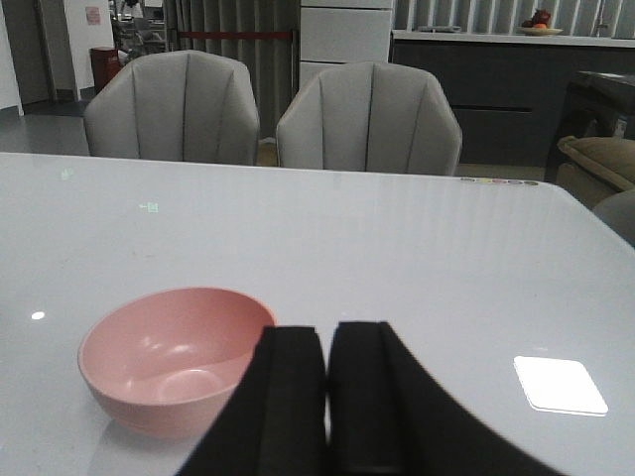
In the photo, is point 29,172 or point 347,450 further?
point 29,172

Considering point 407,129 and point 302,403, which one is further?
point 407,129

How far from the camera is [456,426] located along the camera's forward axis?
7.4 cm

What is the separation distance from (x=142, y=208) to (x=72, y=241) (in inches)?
4.82

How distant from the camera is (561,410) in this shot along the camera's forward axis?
37.2 centimetres

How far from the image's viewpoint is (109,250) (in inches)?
23.39

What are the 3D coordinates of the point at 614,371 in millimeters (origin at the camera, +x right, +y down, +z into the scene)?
(254, 122, 417)

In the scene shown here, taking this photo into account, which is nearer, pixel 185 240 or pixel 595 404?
pixel 595 404

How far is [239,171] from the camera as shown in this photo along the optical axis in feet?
2.954

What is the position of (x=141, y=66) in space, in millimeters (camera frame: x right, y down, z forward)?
(-469, -432, 1331)

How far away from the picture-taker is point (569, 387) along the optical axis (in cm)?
39.6

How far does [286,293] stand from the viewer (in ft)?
1.687

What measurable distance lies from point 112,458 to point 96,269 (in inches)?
10.83

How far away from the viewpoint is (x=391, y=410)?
0.085 meters

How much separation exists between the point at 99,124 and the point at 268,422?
1358 mm

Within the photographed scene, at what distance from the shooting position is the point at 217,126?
133.2 cm

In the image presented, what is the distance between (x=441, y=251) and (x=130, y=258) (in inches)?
14.88

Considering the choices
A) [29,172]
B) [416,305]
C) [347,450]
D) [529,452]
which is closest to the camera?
[347,450]

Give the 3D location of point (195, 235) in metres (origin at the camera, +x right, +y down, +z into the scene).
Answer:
(-0.156, 0.012, 0.640)

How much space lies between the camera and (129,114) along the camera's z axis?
1.328 m

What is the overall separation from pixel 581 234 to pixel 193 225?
53.4 cm

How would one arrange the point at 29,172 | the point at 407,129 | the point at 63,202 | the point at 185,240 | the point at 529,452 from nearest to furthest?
1. the point at 529,452
2. the point at 185,240
3. the point at 63,202
4. the point at 29,172
5. the point at 407,129

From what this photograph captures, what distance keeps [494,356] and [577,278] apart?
0.204m
